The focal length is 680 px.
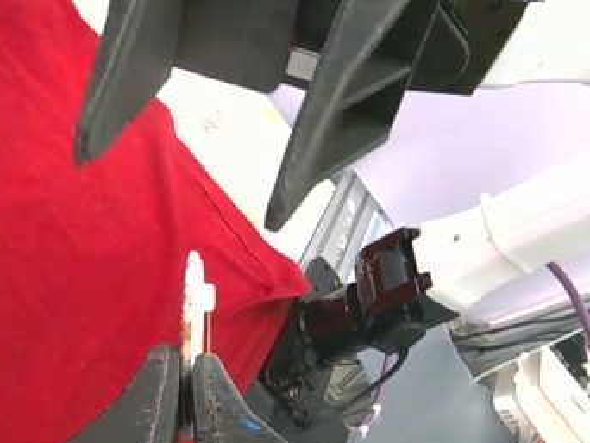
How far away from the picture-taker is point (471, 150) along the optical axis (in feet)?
2.790

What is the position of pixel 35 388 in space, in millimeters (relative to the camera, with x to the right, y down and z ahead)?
(-160, 103, 394)

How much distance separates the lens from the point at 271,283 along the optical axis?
63.5 cm

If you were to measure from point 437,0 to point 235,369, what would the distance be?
15.72 inches

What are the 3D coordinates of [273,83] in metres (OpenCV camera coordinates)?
(-0.008, -0.048, 0.243)

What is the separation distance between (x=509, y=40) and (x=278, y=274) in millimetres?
357

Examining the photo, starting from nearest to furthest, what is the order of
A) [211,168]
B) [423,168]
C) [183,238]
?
[183,238] < [211,168] < [423,168]

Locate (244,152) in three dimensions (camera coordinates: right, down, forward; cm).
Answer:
(-5.5, -7.2, 72.2)

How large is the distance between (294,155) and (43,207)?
341 millimetres

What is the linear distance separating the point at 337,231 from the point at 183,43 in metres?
0.580

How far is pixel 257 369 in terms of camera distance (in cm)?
57.4

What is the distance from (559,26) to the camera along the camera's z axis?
0.345 m

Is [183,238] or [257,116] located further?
[257,116]

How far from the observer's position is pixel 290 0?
0.743 ft

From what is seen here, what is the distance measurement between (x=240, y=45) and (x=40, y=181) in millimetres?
293

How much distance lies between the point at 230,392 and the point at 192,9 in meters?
0.156

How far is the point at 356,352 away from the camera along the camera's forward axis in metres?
0.632

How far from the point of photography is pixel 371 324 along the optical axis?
0.588 metres

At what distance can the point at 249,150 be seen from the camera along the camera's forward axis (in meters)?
0.733

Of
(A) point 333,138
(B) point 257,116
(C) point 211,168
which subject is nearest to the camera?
(A) point 333,138

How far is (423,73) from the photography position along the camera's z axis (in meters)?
0.326

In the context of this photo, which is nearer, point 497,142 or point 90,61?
point 90,61

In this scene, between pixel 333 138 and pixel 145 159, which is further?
pixel 145 159
